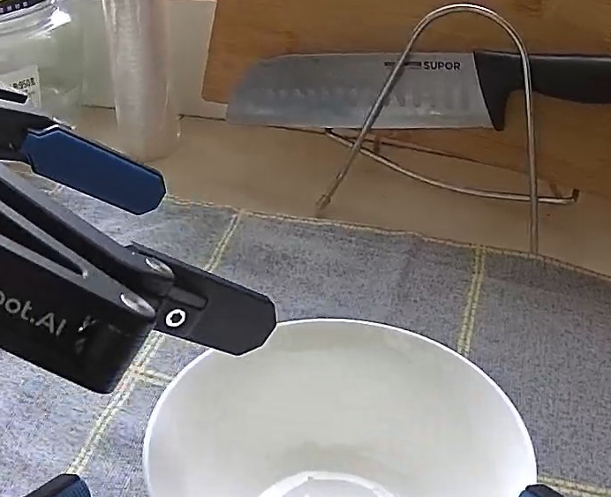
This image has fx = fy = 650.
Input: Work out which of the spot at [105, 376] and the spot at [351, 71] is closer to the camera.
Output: spot at [105, 376]
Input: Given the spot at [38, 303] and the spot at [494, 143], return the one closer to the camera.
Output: spot at [38, 303]
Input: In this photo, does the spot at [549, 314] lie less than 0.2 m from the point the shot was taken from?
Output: No
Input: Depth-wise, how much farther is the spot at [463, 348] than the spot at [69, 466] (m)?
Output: 0.067
